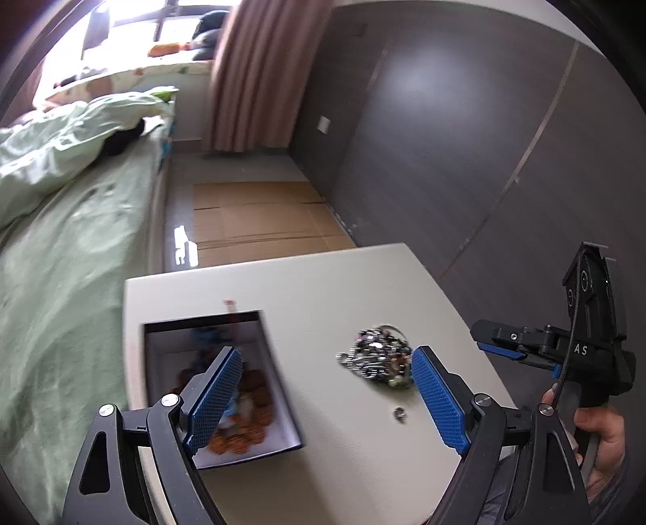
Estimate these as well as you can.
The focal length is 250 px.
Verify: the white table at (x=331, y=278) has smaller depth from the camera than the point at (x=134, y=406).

no

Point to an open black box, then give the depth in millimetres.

(x=250, y=347), 204 millimeters

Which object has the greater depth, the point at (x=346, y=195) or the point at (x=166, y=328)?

point at (x=346, y=195)

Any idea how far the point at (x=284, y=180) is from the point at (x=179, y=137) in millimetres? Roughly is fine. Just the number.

790

